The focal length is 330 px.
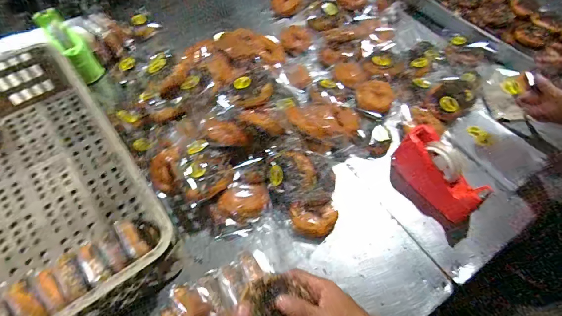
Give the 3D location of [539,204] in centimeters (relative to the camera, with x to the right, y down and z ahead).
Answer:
(58.1, 10.5, 73.5)

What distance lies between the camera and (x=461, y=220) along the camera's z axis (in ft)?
2.185

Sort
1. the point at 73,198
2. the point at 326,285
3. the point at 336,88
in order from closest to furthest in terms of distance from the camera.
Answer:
the point at 326,285, the point at 73,198, the point at 336,88

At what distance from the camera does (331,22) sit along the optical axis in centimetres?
102.3

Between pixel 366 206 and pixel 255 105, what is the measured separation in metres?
0.333

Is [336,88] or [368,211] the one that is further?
[336,88]

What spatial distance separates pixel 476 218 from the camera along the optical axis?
2.315 feet

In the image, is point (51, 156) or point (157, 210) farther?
point (51, 156)

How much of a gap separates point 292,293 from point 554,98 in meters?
0.655

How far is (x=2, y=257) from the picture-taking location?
2.077ft

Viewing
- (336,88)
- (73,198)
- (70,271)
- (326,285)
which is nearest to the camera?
(326,285)

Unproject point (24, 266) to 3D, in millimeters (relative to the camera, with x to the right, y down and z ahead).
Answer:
(-494, 209, 628)

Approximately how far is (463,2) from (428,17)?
16.1 cm

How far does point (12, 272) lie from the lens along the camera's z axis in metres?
0.620

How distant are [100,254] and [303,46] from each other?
2.507 feet

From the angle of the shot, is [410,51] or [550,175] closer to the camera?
[550,175]

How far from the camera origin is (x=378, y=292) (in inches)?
24.20

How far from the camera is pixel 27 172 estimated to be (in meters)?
0.728

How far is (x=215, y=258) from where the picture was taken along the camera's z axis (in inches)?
26.09

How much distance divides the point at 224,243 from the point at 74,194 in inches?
13.52

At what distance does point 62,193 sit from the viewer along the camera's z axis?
704mm

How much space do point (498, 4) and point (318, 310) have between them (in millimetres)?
1119

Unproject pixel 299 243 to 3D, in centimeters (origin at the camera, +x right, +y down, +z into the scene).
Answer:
(3.8, 17.6, 67.0)
